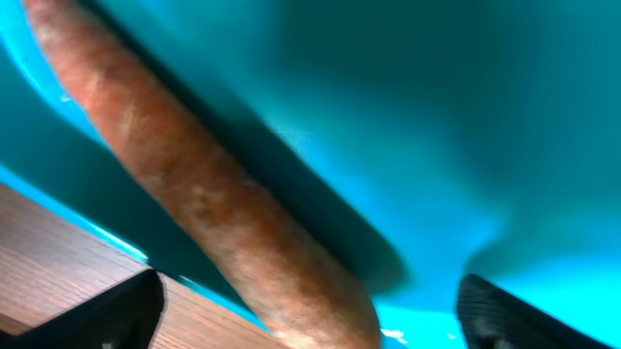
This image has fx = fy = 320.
Q: Has the surface at 564,174 got more than 5cm of space between it and the camera? Reply YES or NO.
A: YES
Q: distance camera the surface at 179,218
I need it in cm. Number only.
A: 7.3
Q: Which of the surface at 252,25 or the surface at 81,281 is the shorter distance from the camera?
A: surface at 252,25
Q: Estimate the distance from the camera to the surface at 321,42. I need it in cm. Number only.
A: 6.5
Q: The surface at 430,119 — depth? I need it in cm. Number only.
A: 7.1
